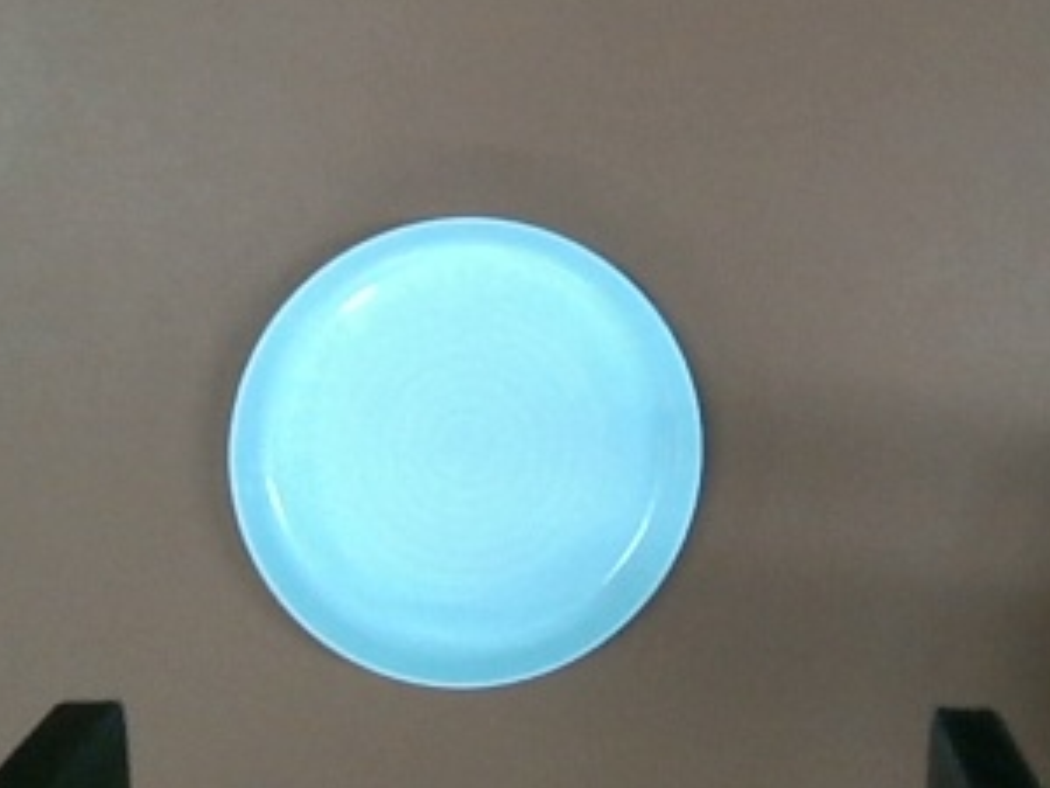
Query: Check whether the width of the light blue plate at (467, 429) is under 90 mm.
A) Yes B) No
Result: B
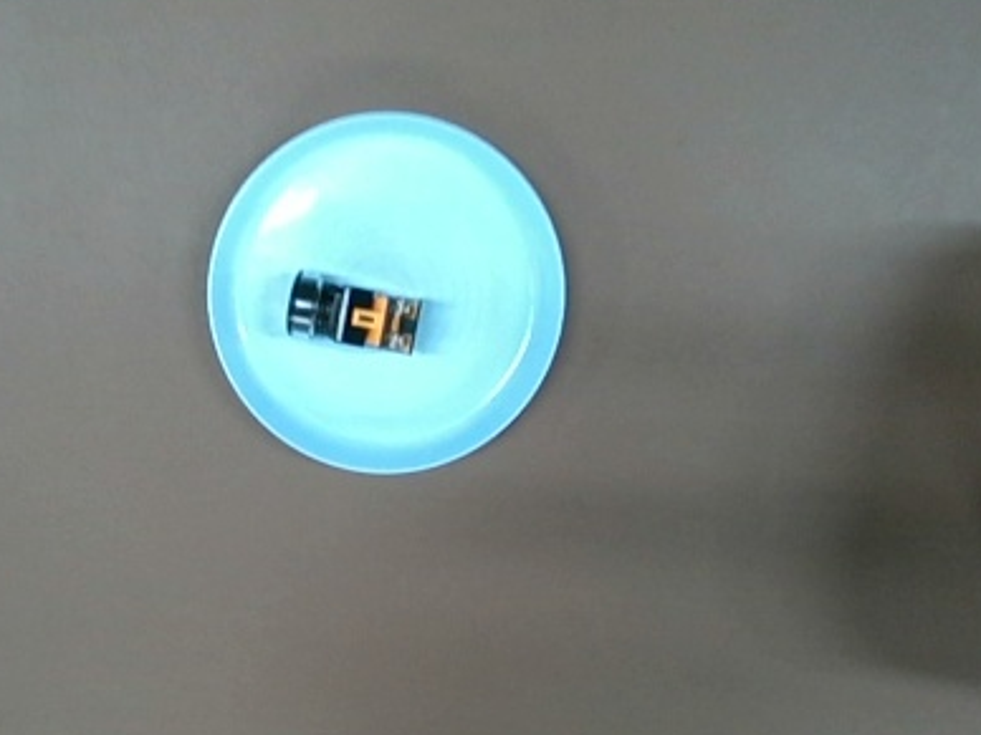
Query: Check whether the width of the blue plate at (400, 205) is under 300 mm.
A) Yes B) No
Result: A
